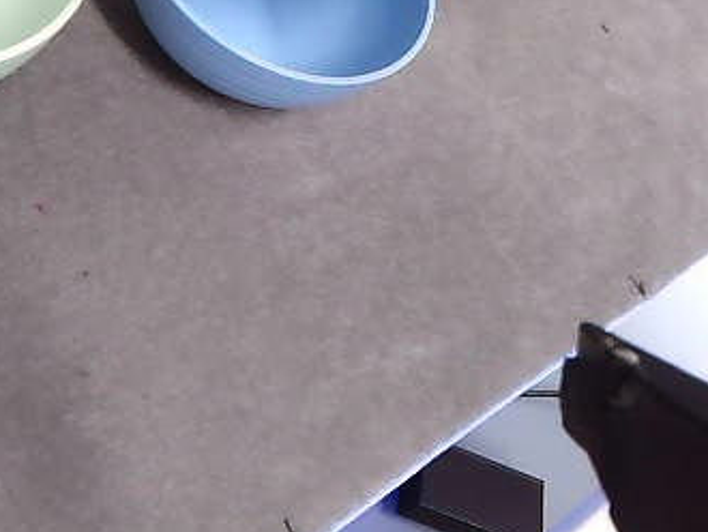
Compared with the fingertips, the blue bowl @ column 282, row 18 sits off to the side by 0.018 metres right.
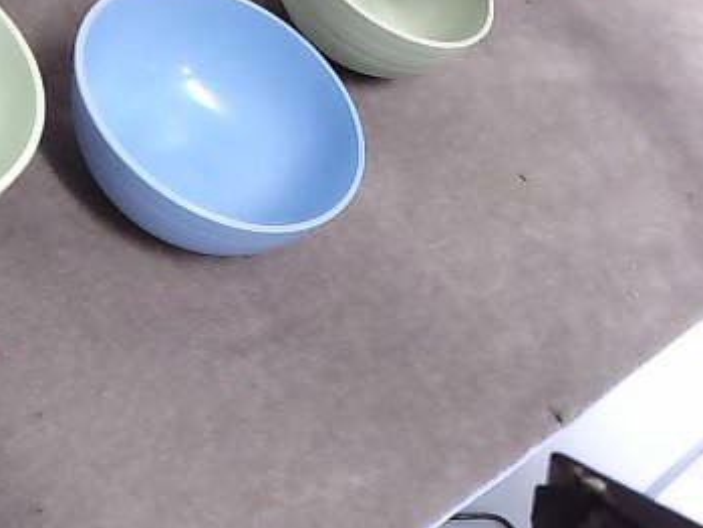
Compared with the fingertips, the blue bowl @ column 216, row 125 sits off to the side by 0.009 metres left.
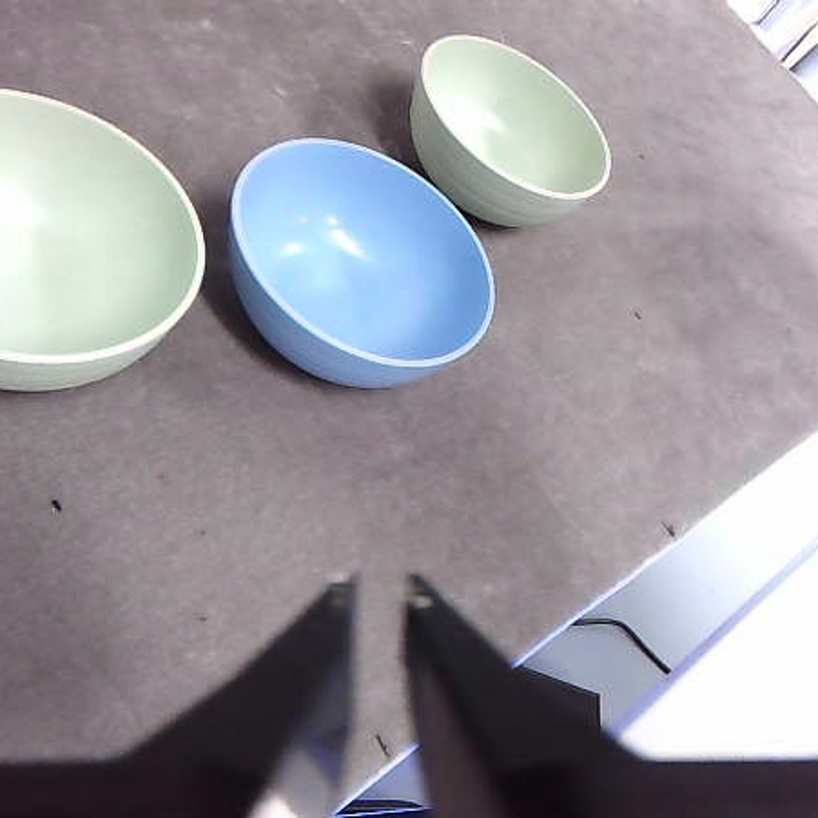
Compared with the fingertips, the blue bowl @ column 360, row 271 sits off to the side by 0.011 metres left.
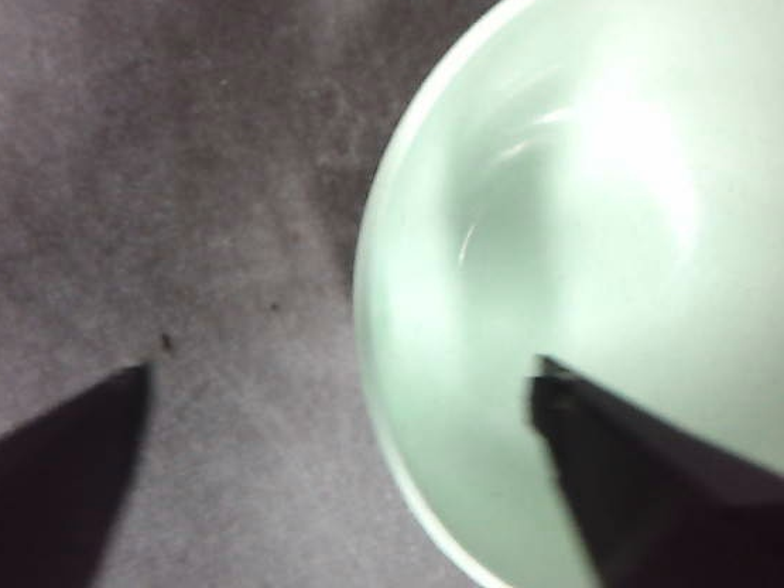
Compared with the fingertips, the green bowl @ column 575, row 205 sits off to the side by 0.067 metres right.
